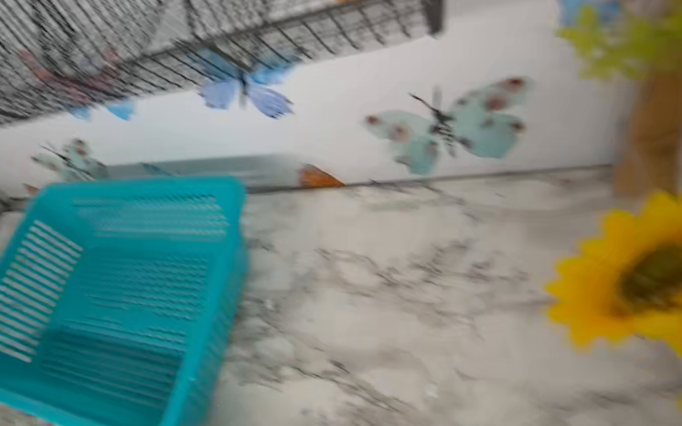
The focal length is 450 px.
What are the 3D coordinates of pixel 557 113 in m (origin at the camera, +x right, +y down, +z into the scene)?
(0.182, -0.082, 0.457)

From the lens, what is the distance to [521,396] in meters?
0.40

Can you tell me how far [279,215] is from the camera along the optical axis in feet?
1.83

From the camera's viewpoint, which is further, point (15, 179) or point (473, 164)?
point (15, 179)

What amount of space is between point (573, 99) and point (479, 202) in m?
0.11

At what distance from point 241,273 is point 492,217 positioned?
0.847 feet

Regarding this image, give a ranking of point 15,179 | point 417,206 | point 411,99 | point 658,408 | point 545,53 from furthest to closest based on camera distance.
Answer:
point 15,179
point 417,206
point 411,99
point 545,53
point 658,408

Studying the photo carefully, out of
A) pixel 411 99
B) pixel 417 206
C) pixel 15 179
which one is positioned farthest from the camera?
pixel 15 179

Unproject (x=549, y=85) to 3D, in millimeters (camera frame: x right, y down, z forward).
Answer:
(167, -100, 437)

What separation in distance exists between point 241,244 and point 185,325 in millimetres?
133

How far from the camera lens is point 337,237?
1.707 ft

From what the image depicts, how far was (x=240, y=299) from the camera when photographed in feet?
1.66

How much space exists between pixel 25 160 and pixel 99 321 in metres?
0.32

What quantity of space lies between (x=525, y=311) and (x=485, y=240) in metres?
0.07

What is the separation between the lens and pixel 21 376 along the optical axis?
496mm

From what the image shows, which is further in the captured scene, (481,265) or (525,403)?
(481,265)

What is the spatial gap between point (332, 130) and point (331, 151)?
0.03 m

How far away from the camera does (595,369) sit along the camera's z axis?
0.40 meters

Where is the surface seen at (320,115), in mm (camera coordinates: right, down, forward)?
(-27, -98, 495)

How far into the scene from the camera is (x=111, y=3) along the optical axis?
0.40m

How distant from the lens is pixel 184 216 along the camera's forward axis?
20.60 inches

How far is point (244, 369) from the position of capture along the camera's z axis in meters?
0.46

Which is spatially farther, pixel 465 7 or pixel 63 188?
pixel 63 188
